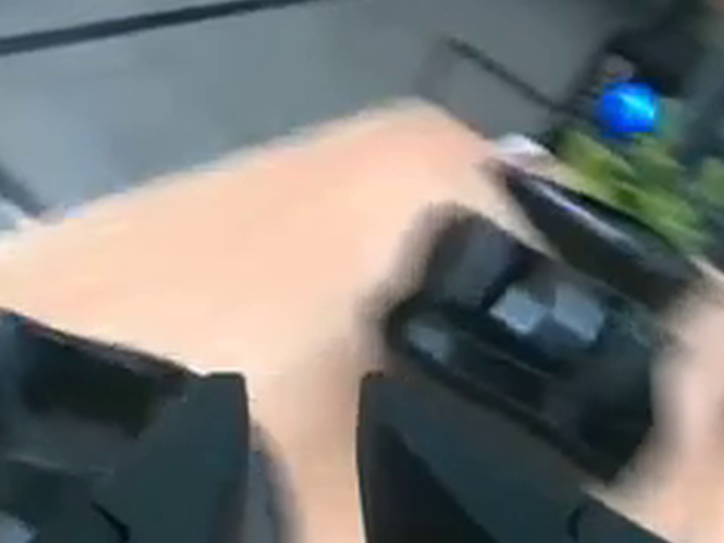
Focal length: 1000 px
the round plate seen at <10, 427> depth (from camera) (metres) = 0.220
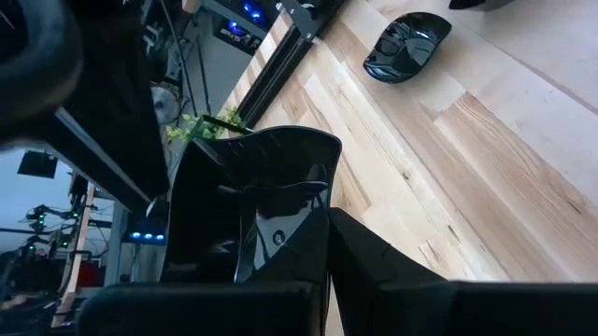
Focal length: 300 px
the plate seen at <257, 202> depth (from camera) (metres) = 0.137
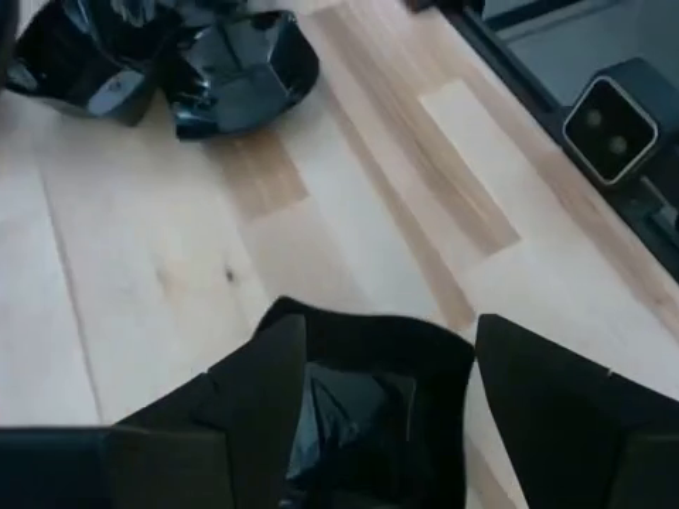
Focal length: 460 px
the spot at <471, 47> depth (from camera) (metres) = 0.297
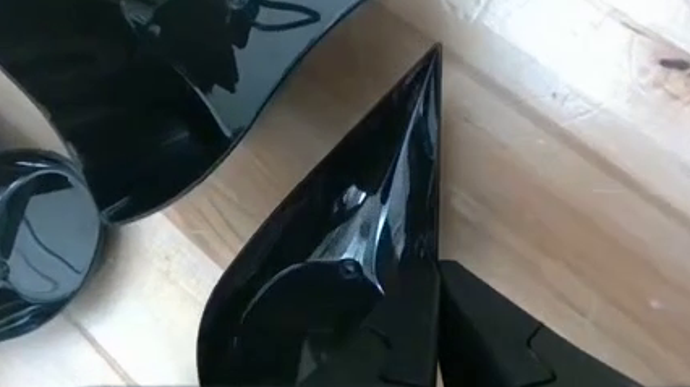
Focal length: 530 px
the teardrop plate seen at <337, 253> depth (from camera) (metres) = 0.108
